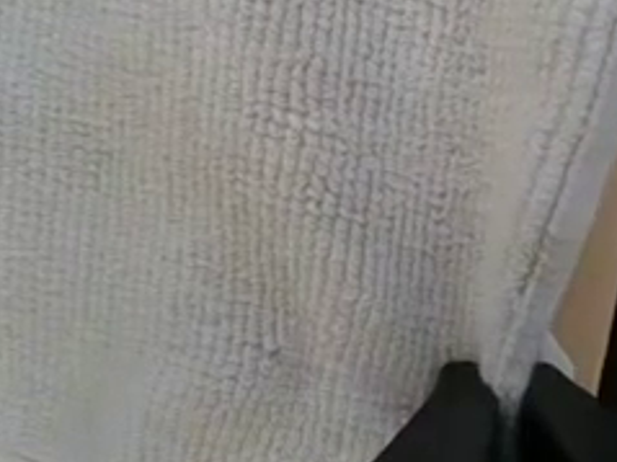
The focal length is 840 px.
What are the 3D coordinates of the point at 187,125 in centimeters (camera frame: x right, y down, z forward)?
(-1.4, -1.3, 10.4)

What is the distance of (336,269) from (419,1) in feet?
0.109

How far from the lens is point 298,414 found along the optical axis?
4.27 inches

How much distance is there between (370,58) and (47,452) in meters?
0.070

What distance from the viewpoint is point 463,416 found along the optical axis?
0.086 m

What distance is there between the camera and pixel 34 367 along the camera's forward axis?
0.118 meters

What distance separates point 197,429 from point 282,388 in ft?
0.043

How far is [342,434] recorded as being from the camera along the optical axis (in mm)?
107

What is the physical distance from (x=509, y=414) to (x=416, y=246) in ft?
0.074

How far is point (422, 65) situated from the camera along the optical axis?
0.318 ft

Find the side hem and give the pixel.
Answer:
[600,176]

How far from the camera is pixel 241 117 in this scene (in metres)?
0.102

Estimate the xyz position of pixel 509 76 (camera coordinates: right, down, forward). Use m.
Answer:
(0.023, -0.017, 0.093)

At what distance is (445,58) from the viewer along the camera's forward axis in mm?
96

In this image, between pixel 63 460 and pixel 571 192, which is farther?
pixel 63 460

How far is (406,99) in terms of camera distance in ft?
0.321

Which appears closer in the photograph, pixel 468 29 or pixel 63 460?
pixel 468 29
